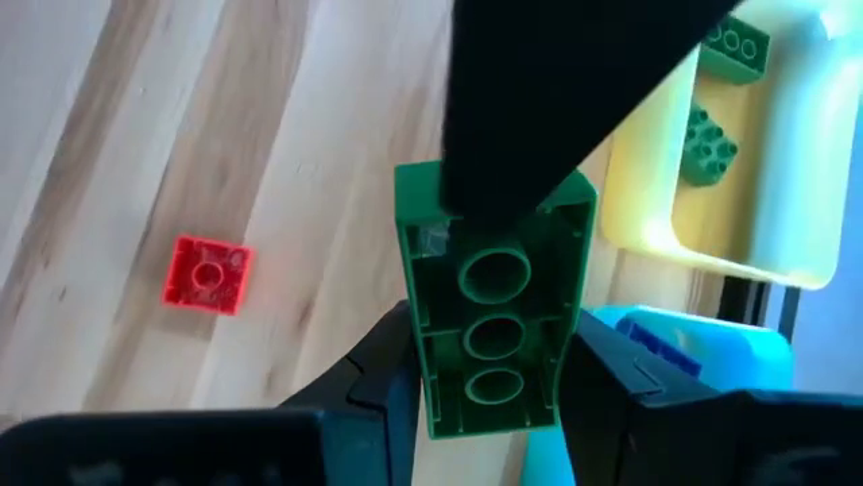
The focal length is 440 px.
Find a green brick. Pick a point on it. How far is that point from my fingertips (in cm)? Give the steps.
Where the fingertips would meet: pixel (482, 319), depth ≈ 10.9 cm
Green brick: pixel (495, 304), depth ≈ 8.4 cm
Ahead = object depth − fingertip depth = 8.4 − 10.9 = -2.5 cm
Right of the fingertips ≈ 0.0 cm
Down from the fingertips ≈ -0.7 cm
Straight-line distance = √(ahead² + right² + down²) = √((-2.5)² + 0.0² + (-0.7)²) = 2.6 cm
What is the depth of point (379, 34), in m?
0.249
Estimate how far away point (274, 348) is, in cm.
22.9
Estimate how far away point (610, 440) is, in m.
0.068
